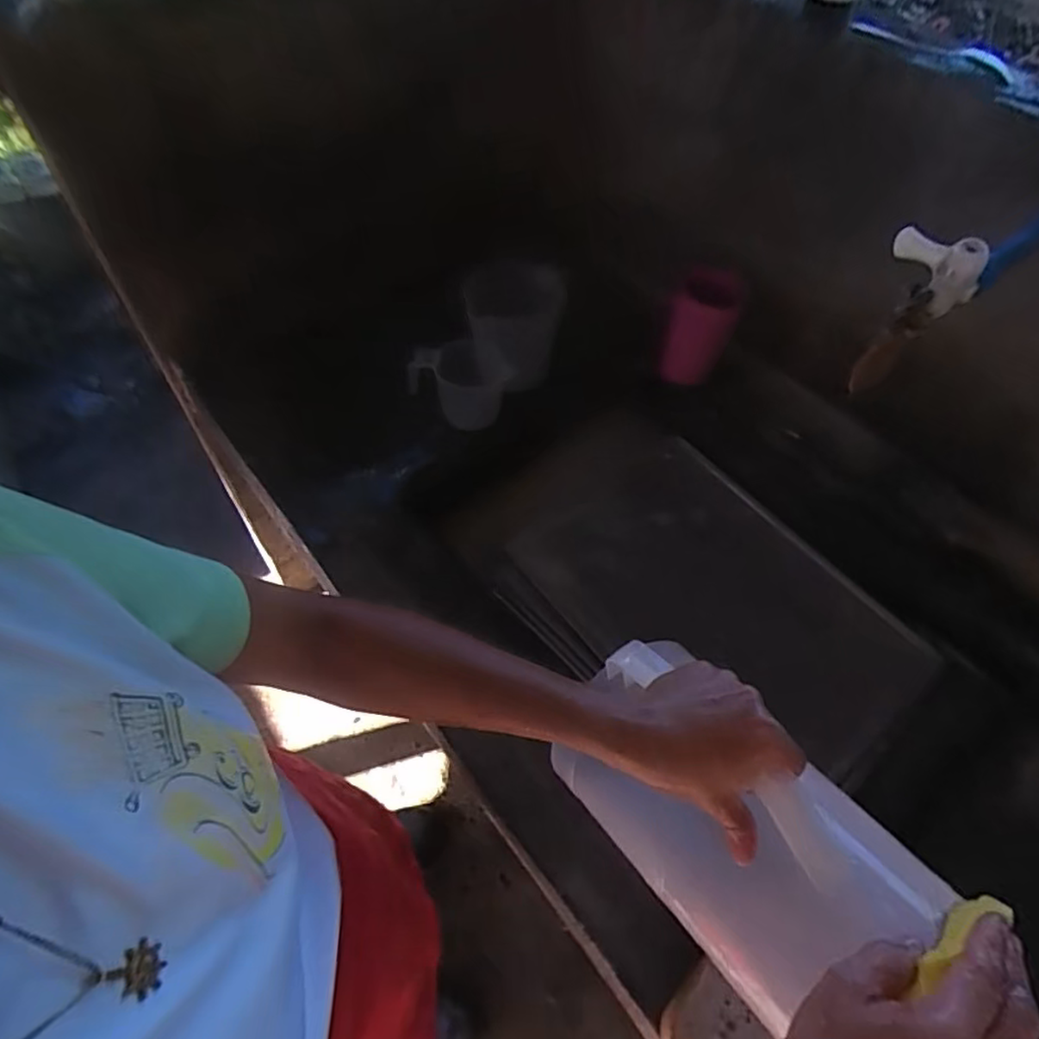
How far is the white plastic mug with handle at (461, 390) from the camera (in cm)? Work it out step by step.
Edges: (408, 384), (503, 384)
True size ~ 12.5 cm
Apparent size = 503 - 408 = 95 px
Focal length ~ 630 px
Depth = focal length * true size / apparent size = 630 * 12.5 / 95 = 82.9 cm
